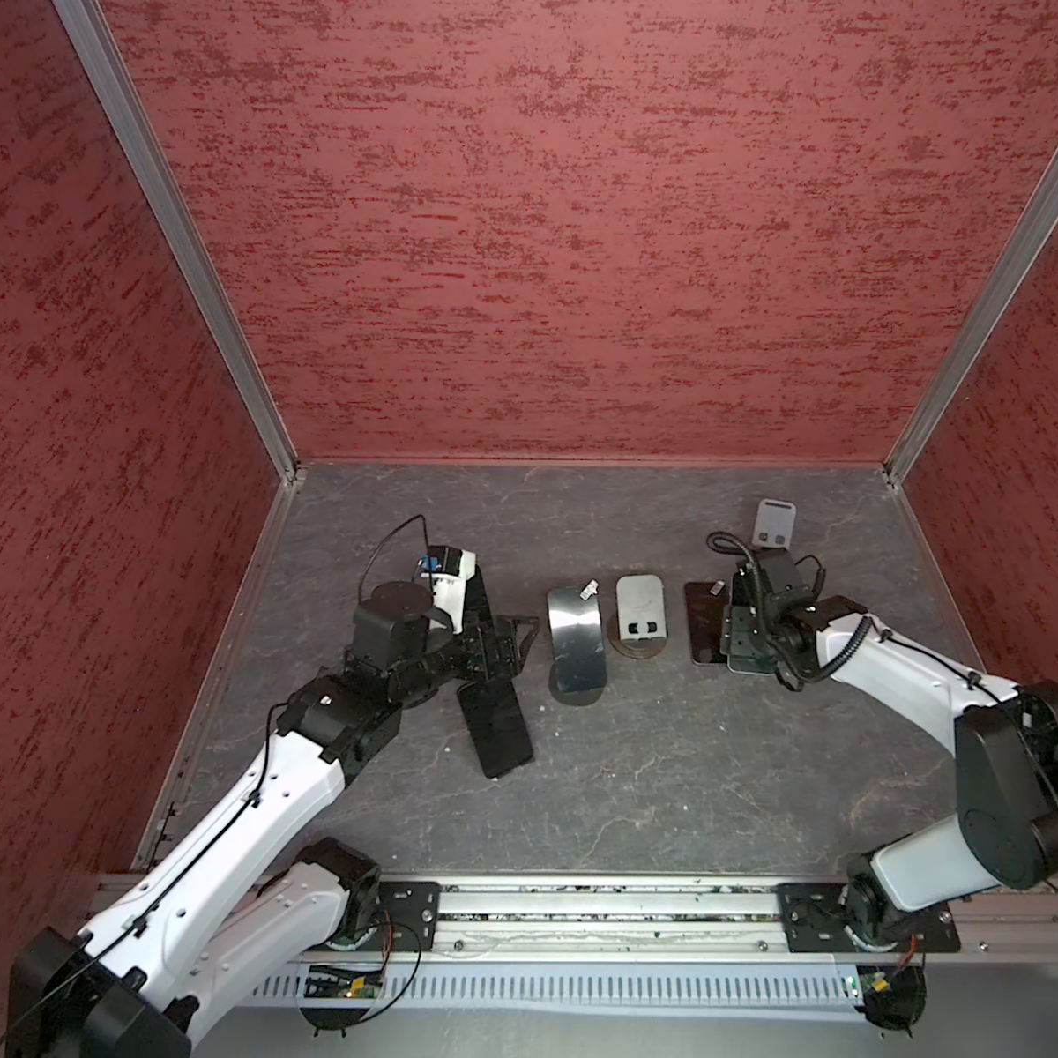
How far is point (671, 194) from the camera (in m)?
0.863
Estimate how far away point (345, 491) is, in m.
1.196
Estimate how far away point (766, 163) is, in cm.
83.4
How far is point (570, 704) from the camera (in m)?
0.927
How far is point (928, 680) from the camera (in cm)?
53.0
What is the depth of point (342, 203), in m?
0.879
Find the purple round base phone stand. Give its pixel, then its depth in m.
(774, 527), 1.039 m
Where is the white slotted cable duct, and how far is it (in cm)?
(402, 985), 71.2 cm
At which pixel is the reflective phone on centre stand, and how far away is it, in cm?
(578, 675), 88.9 cm
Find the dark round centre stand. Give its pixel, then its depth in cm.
(580, 684), 88.5 cm
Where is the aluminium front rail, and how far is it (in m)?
(483, 920), 0.766 m
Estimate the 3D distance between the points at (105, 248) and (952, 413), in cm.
128.3
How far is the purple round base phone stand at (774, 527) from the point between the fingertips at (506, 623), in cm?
50.2
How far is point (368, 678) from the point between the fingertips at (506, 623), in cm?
22.4
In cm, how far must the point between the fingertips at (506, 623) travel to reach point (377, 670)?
22.5
